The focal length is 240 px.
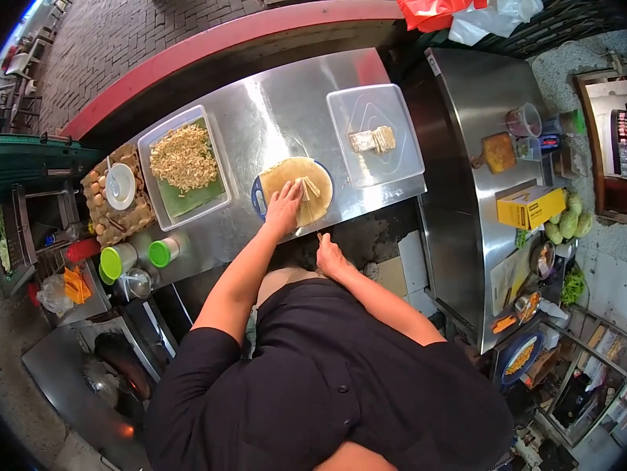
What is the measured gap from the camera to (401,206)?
1.549 m

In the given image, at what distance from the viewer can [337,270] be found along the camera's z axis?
63.1 cm

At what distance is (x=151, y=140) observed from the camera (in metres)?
0.696

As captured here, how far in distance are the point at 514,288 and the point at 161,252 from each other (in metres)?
1.531

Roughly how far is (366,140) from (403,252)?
44.90 inches

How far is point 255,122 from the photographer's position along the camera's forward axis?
28.23 inches

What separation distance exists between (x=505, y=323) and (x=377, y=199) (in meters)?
0.994

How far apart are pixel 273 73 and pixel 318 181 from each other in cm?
42.2

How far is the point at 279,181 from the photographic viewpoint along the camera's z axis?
0.752 m

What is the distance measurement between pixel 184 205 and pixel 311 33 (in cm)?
87.4

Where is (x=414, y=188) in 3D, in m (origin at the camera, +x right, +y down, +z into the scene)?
(0.362, -0.170, 0.803)

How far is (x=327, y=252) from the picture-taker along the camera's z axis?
68.6 cm

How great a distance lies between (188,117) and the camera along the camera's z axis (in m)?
0.691

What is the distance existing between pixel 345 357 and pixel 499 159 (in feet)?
3.208

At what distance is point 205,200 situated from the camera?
29.73 inches

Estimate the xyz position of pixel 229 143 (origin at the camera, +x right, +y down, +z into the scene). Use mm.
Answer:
(-280, -303, 727)

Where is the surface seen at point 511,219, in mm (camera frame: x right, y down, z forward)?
(796, -64, 726)

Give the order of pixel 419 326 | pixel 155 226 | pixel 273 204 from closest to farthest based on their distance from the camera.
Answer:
1. pixel 419 326
2. pixel 273 204
3. pixel 155 226

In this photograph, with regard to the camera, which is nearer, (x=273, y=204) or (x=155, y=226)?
(x=273, y=204)

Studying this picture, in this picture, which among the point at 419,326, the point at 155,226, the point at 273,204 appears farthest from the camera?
the point at 155,226

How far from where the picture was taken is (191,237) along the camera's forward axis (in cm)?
79.3

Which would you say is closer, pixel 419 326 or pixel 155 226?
pixel 419 326

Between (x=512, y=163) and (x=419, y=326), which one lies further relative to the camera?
(x=512, y=163)
